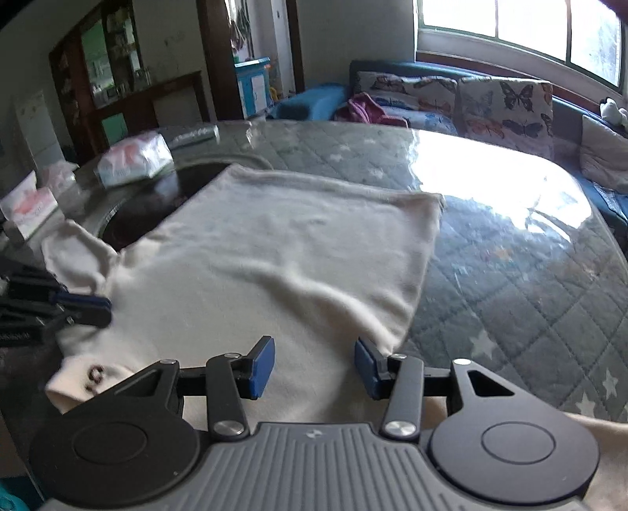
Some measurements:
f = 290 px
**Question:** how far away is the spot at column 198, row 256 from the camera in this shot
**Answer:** 9.9 inches

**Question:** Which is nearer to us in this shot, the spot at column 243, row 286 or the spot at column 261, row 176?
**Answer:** the spot at column 243, row 286

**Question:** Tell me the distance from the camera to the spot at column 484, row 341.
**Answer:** 6.6 inches

